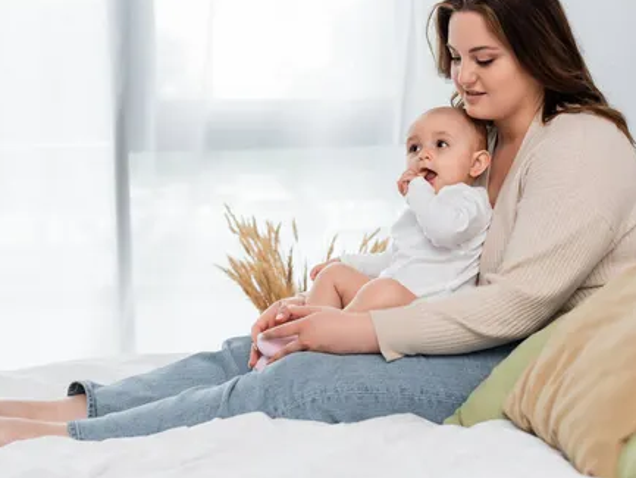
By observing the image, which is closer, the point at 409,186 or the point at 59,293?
the point at 409,186

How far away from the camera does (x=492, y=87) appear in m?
2.14

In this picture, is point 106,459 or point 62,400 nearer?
point 106,459

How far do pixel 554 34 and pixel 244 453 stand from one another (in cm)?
97

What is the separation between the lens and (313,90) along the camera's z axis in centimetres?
373

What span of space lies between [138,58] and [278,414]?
6.65ft

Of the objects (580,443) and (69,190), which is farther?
(69,190)

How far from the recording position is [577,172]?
6.42 feet

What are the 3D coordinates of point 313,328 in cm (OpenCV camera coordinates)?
(-1, 14, 192)

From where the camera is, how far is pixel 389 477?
1475 millimetres

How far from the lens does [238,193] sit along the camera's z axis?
3.72 m

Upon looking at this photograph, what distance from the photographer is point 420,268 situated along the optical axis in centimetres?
210

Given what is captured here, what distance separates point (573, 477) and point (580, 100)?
3.03ft

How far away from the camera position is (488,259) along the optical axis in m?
2.09

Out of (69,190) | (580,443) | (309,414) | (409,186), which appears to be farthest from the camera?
(69,190)

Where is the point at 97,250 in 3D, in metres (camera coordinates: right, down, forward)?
(-0.67, 0.04, 3.60)

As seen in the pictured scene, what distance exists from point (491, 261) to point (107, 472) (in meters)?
0.83

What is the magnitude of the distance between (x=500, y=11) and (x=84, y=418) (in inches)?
39.7

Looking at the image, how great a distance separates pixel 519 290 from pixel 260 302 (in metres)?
1.38

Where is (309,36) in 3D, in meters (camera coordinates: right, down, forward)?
(-0.03, -0.63, 3.69)

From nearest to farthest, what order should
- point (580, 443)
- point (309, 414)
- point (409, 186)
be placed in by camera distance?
point (580, 443) → point (309, 414) → point (409, 186)

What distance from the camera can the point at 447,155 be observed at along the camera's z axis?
218 centimetres

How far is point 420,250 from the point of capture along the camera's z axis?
2118 mm
